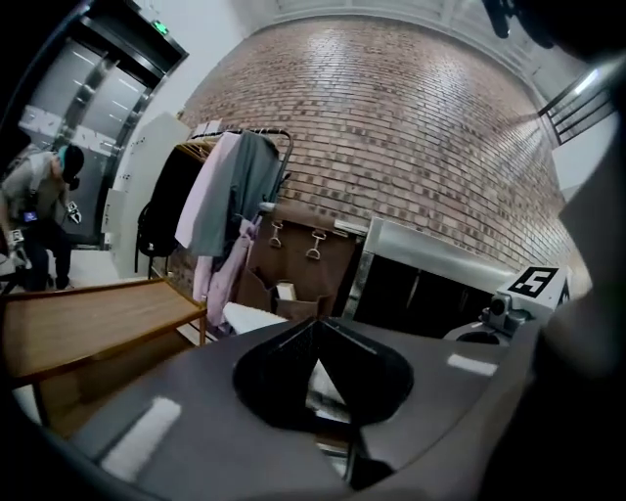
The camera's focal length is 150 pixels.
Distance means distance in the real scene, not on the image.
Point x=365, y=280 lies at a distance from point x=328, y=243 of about 4.6 inches.
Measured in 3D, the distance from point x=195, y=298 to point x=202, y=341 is 9.5 inches.
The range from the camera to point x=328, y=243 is 13.3 inches.
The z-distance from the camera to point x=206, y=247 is 17.9 inches.
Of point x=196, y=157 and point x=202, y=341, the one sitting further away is point x=196, y=157.
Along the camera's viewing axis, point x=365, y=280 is 12.1 inches out.
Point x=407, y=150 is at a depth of 29.2 inches.
